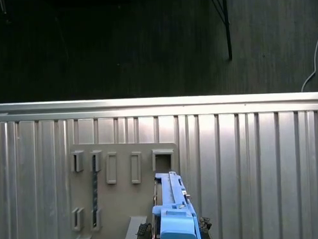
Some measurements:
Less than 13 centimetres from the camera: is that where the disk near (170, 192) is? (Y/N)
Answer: N
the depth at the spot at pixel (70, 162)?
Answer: 49.7 centimetres
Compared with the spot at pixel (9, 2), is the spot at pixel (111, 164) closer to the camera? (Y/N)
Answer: Y
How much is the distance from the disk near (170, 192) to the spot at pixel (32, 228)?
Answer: 42.5 centimetres
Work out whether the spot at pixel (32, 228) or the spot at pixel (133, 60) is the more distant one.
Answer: the spot at pixel (133, 60)
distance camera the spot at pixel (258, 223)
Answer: 49.3 centimetres
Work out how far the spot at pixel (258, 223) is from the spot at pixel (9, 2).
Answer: 156.0 centimetres
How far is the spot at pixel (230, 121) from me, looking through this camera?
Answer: 50.2 centimetres
